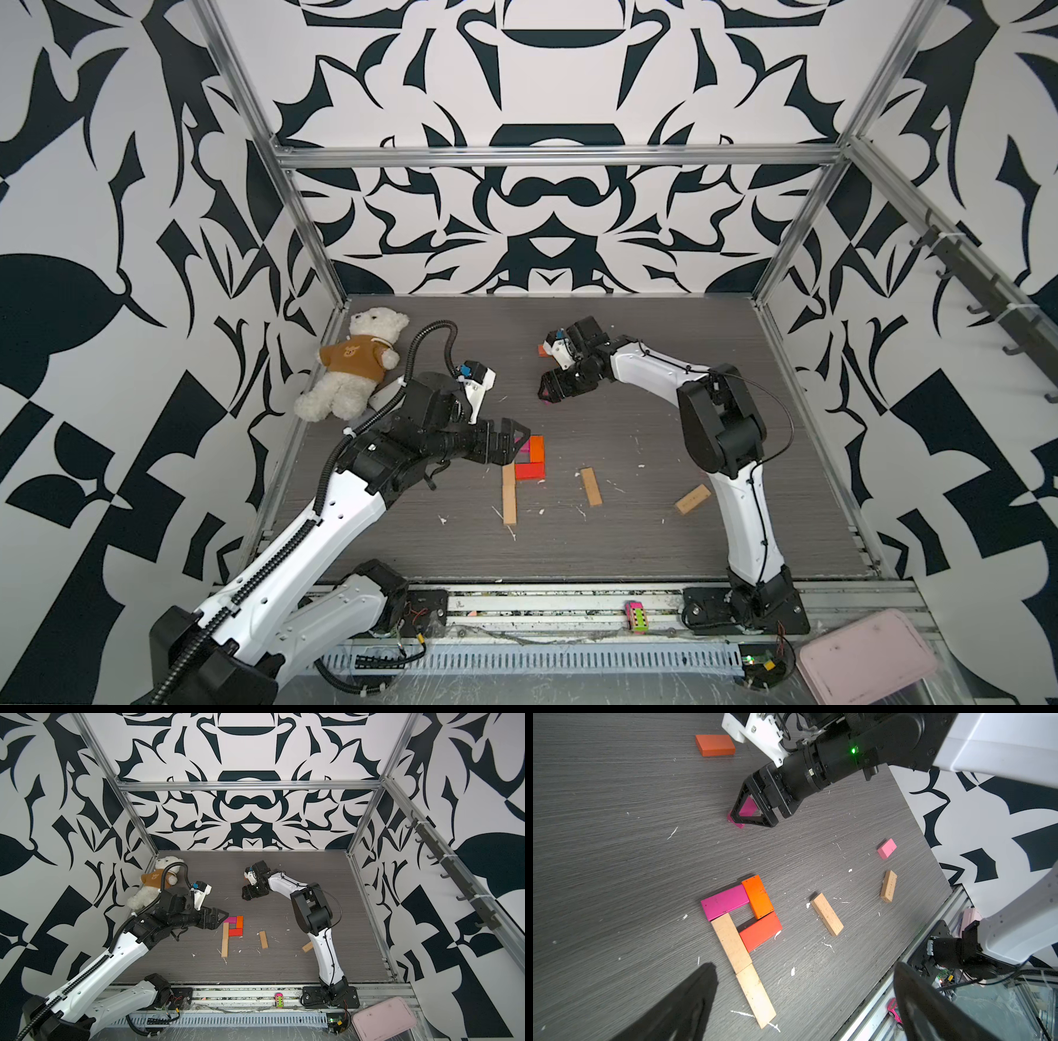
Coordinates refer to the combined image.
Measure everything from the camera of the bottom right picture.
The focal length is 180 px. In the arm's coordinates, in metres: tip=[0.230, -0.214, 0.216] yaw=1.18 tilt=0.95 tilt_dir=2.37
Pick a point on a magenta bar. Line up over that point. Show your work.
Magenta bar: at (725, 902)
Spot straight below the gripper: (738, 959)
Gap right in the image: about -0.027 m
Gap up in the image: about 0.071 m
Image right, in the arm's axes = (cos(yaw), sin(yaw)) = (cos(1.18), sin(1.18)) = (0.381, 0.925)
Image up, in the arm's axes = (-sin(yaw), cos(yaw)) = (-0.925, 0.381)
Move = gap right * image right + gap up * image up = -0.027 * (0.381, 0.925) + 0.071 * (-0.925, 0.381) = (-0.076, 0.002) m
Target = tip + move = (0.230, -0.214) + (-0.076, 0.002) = (0.154, -0.212) m
Distance to move = sqrt((-0.076)^2 + 0.002^2) = 0.076 m
Lined up to begin with (within 0.02 m)? 0.076 >= 0.02, so no
